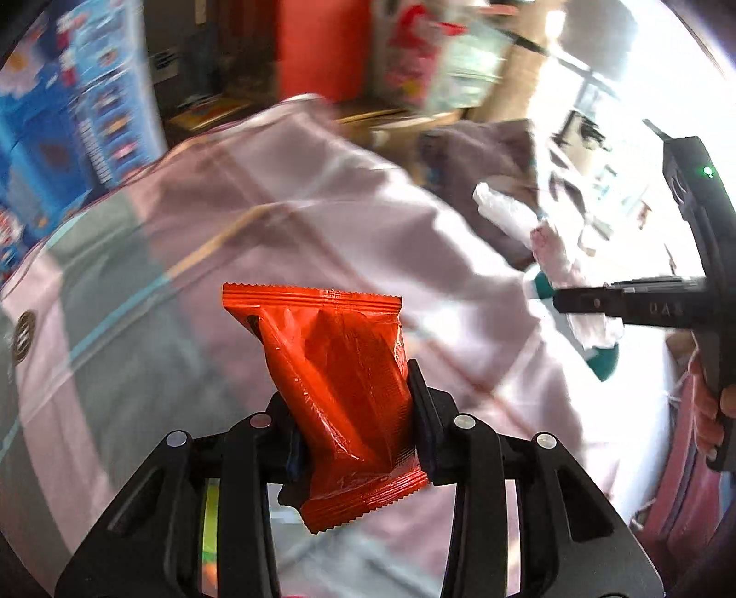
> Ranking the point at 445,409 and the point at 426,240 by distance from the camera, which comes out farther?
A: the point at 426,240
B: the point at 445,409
A
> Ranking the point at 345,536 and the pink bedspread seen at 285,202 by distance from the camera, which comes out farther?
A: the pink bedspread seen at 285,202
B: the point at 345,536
A
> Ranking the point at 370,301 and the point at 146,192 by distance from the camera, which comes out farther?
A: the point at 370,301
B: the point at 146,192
B
